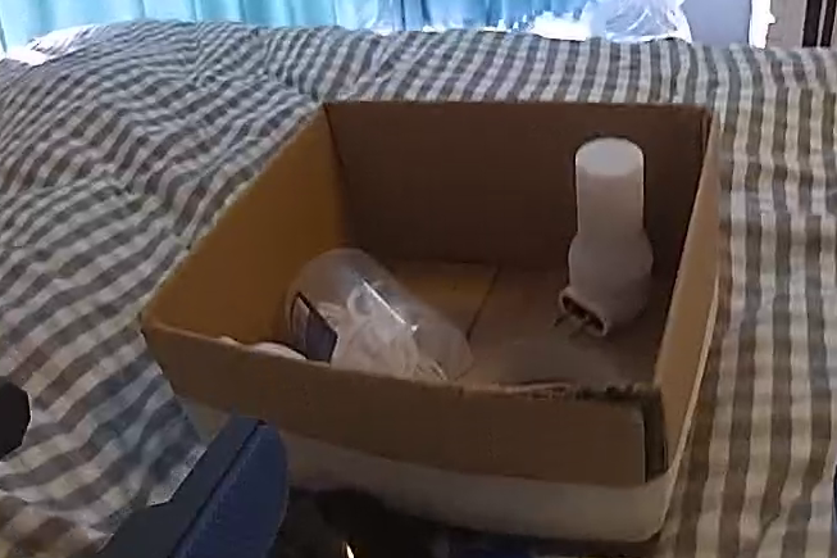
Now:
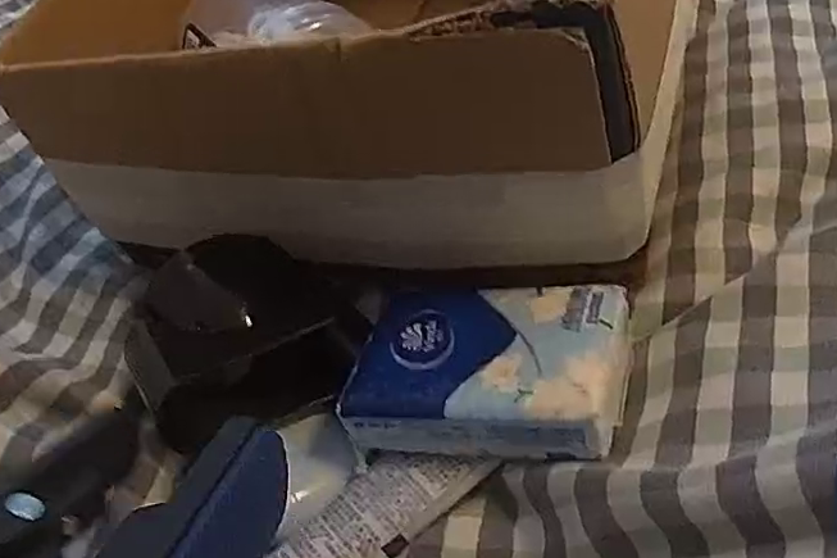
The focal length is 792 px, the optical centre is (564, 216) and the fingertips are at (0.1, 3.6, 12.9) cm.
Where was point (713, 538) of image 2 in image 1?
out of view
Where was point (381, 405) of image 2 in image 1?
out of view
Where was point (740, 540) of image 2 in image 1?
out of view
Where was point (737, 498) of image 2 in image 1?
out of view
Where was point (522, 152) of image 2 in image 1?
[581, 472]
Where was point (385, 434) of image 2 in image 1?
out of view
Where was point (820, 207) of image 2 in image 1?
[795, 508]
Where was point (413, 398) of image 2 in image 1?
out of view
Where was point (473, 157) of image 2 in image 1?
[545, 470]
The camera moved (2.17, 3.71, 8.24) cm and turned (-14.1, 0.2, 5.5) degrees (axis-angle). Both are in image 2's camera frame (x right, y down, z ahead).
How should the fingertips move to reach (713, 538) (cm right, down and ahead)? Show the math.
Match in image 1: out of view, so can't triangulate
Depth by eye: about 16.8 cm
Right of the camera: about 3.4 cm
Down from the camera: about 7.3 cm
From the fingertips = (right, down, depth) - fingertips = (3.4, 7.3, 16.8) - (0.1, 3.6, 12.9) = (3.3, 3.7, 3.9) cm
Would the fingertips close on that exact spot? no
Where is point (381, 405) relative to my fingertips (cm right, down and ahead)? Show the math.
Match in image 1: out of view, so can't triangulate
Depth by eye: about 20.2 cm
Right of the camera: about -4.9 cm
Down from the camera: about 5.0 cm
From the fingertips = (right, down, depth) - fingertips = (-4.9, 5.0, 20.2) - (0.1, 3.6, 12.9) = (-5.0, 1.4, 7.3) cm
Would the fingertips close on that exact spot? no
